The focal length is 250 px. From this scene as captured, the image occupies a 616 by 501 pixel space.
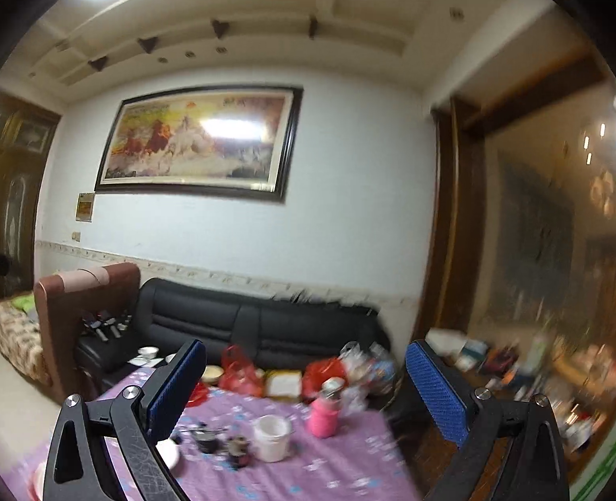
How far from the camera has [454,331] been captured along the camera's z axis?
127.6 centimetres

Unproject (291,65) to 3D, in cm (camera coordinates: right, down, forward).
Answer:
(-14.4, -165.8, 171.9)

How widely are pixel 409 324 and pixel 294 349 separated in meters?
0.96

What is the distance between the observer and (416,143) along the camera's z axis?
177.8cm

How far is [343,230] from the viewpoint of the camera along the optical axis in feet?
5.80

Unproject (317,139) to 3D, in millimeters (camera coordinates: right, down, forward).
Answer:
(72, -851, 1744)

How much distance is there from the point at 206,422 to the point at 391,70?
2553mm

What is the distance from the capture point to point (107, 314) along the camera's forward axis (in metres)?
1.18

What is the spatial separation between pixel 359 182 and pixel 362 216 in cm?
26.2

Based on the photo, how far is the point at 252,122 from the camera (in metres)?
1.71

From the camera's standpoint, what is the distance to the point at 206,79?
1.69m

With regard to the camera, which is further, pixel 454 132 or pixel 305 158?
pixel 305 158

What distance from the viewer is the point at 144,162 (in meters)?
1.67

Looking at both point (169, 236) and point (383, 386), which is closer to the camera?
point (383, 386)

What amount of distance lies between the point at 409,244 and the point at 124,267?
2.24m

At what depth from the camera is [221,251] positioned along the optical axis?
5.691 ft

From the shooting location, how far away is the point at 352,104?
1.75 metres

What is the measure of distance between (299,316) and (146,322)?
3.616ft

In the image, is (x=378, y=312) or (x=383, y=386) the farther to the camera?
(x=378, y=312)

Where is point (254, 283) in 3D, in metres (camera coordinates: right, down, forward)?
(-0.395, 0.242, 1.749)

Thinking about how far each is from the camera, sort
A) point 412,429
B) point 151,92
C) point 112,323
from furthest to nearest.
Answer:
1. point 151,92
2. point 112,323
3. point 412,429

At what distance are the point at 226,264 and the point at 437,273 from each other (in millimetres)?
1515

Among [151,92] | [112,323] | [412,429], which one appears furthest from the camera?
[151,92]
